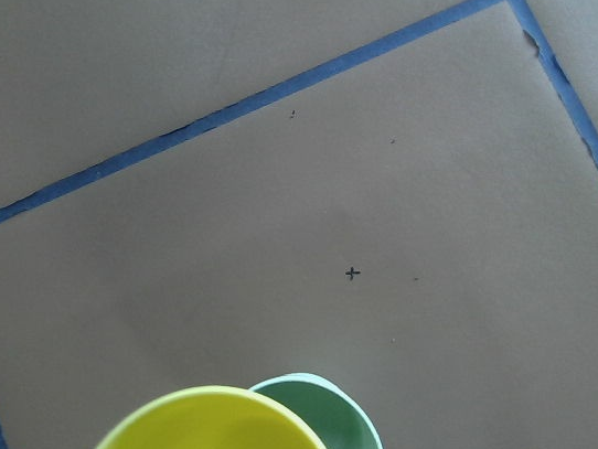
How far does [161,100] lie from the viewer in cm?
32.6

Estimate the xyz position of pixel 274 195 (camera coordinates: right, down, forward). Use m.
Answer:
(-0.015, -0.018, 0.315)

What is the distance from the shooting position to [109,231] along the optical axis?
0.32m

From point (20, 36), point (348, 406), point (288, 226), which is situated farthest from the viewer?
point (20, 36)

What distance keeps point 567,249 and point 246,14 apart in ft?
0.81

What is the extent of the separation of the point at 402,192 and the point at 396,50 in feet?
0.30

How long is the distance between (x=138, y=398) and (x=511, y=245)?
240 mm

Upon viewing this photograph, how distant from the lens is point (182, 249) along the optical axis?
0.31 metres

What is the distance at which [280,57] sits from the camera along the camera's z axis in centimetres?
32.7

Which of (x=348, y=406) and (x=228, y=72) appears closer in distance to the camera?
(x=348, y=406)

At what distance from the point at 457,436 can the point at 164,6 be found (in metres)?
0.32

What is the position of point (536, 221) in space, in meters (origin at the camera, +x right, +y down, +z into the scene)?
(0.142, -0.002, 0.306)

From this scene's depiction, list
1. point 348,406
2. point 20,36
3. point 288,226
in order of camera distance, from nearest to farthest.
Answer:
point 348,406, point 288,226, point 20,36

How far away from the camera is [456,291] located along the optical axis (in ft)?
0.99

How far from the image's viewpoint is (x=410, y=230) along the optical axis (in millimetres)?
308

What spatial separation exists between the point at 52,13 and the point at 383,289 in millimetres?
281

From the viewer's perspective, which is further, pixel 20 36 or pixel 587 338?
pixel 20 36

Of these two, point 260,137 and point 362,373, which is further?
point 260,137

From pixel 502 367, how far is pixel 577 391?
0.04 meters

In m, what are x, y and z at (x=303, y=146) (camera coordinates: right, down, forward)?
(0.003, -0.049, 0.318)

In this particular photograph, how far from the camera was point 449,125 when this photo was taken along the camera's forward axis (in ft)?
1.04

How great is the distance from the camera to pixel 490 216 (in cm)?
30.7

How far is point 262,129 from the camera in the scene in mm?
321
